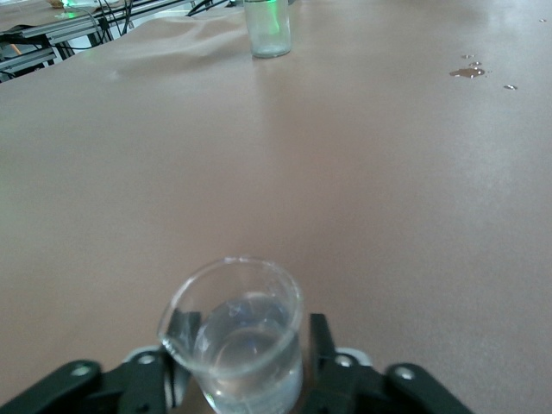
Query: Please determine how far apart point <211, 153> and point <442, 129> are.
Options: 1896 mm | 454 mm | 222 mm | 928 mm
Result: 222 mm
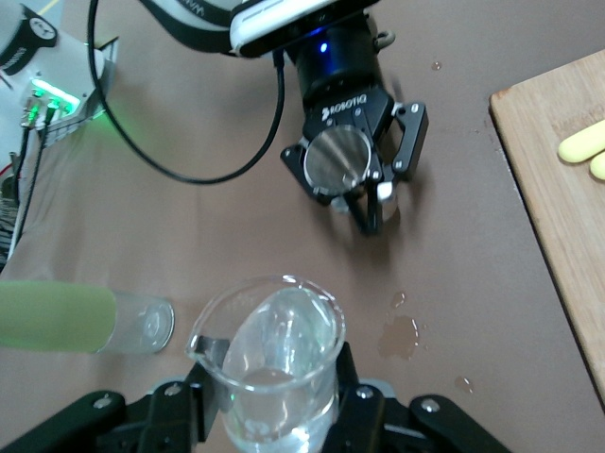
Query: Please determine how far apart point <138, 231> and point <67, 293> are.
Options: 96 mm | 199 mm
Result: 199 mm
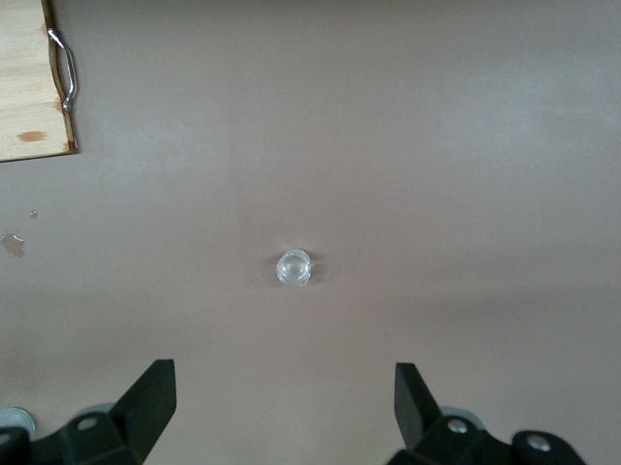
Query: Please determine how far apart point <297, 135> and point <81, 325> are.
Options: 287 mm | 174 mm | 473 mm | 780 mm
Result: 473 mm
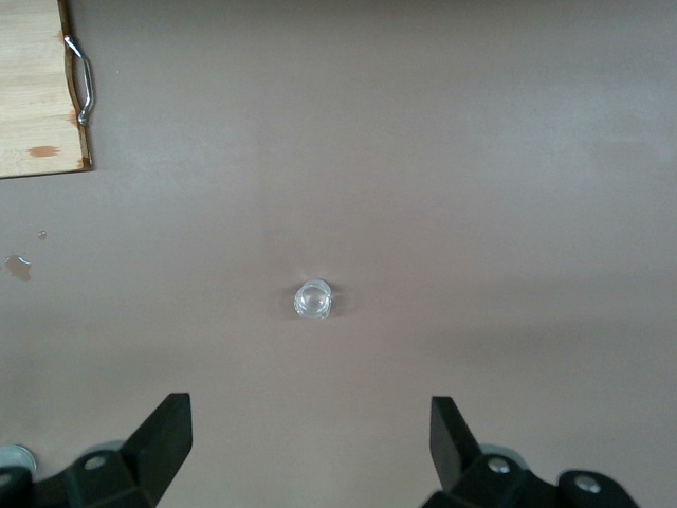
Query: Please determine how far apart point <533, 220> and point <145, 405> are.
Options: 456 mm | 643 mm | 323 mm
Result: 643 mm
